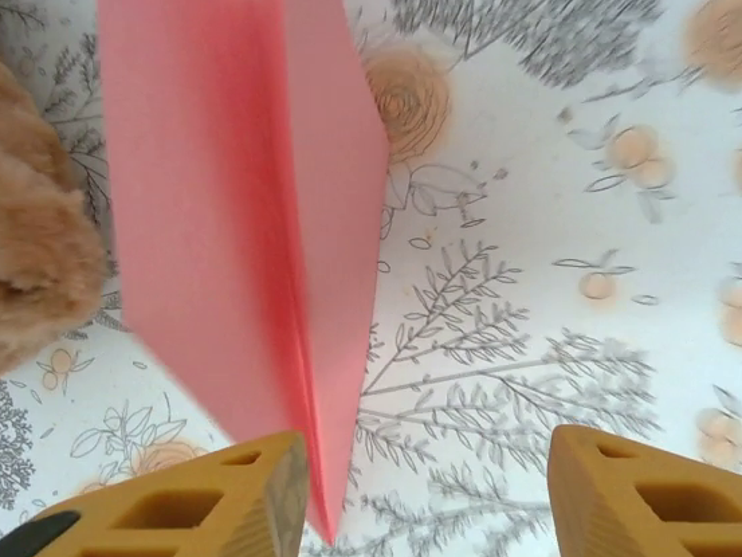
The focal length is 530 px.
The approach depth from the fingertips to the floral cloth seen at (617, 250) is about 0.08 metres.
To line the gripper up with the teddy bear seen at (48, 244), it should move 0.11 metres to the left and 0.01 metres up.
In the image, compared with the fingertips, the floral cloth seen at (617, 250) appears higher.
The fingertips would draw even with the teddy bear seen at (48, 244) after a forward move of 0.07 metres.
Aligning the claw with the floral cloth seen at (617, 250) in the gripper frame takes 0.06 metres to the right and 0.01 metres up.
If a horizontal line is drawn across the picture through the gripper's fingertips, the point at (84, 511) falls below it.
